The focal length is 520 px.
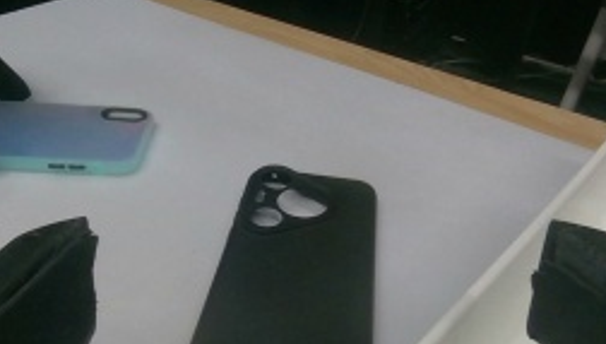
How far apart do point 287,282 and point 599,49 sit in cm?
157.2

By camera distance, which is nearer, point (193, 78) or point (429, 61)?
point (193, 78)

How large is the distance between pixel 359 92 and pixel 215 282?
9.74 inches

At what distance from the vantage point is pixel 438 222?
309 millimetres

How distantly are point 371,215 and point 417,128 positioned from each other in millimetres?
127

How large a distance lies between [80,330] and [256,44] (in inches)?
18.11

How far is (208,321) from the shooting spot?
0.738 feet

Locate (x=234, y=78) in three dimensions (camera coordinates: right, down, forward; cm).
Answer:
(-5.9, -7.9, 45.2)

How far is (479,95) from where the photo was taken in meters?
0.501

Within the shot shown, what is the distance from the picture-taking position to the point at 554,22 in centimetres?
173.8

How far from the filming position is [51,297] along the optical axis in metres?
0.072

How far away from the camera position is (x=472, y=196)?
332 millimetres

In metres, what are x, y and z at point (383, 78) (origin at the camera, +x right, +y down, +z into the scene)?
(0.075, -0.088, 0.516)

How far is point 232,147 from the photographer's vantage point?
14.13 inches

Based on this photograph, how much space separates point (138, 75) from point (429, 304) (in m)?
0.313

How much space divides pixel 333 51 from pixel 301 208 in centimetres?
29.9

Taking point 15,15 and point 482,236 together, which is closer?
point 482,236

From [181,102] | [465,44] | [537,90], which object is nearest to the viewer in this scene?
[181,102]

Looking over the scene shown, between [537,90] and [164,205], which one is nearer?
[164,205]

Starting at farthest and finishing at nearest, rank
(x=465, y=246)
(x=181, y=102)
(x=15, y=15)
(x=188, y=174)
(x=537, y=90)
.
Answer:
(x=537, y=90) → (x=15, y=15) → (x=181, y=102) → (x=188, y=174) → (x=465, y=246)

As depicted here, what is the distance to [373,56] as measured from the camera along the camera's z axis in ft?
1.846

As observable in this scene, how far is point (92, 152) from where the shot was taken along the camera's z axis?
32.6cm

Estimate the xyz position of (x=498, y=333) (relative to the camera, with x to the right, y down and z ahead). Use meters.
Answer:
(0.073, 0.060, 0.197)
